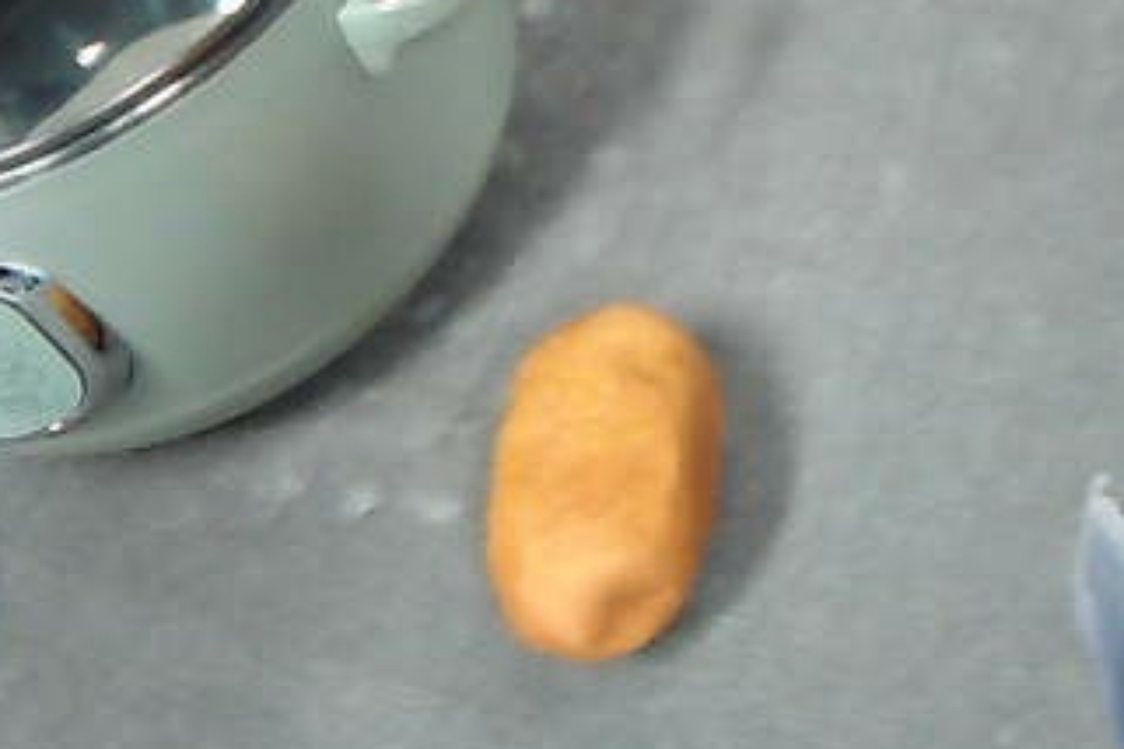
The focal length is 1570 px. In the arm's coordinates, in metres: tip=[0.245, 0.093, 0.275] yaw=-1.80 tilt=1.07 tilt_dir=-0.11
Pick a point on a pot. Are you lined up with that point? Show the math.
Pot: pixel (176, 222)
Going straight down, the gripper lands: below the picture
Gap right in the picture ~ -0.128 m
Gap up in the picture ~ 0.179 m
Picture right, in the arm's axes = (cos(yaw), sin(yaw)) = (cos(-1.80), sin(-1.80)) = (-0.227, -0.974)
Picture up, in the arm's axes = (-sin(yaw), cos(yaw)) = (0.974, -0.227)
Move = gap right * picture right + gap up * picture up = -0.128 * (-0.227, -0.974) + 0.179 * (0.974, -0.227) = (0.203, 0.084) m
Target = tip + move = (0.245, 0.093) + (0.203, 0.084) = (0.448, 0.177) m
Distance to move = sqrt(0.203**2 + 0.084**2) = 0.220 m
Lined up (within 0.02 m)? 0.220 >= 0.02, so no
